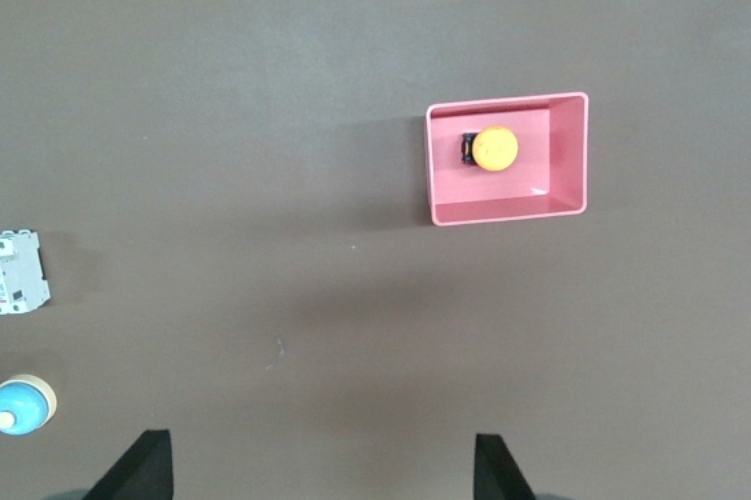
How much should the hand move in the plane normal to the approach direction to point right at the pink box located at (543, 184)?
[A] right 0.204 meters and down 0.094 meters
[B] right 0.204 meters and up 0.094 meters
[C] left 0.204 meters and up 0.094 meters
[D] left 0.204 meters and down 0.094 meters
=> [B] right 0.204 meters and up 0.094 meters
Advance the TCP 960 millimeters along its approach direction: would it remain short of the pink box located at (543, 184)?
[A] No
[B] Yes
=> [A] No
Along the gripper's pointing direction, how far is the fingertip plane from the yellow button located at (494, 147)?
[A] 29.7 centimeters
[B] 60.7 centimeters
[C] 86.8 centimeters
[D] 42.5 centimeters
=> [A] 29.7 centimeters
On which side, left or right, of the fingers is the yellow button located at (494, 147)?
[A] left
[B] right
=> [B] right
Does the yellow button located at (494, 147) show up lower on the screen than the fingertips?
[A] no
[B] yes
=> [A] no
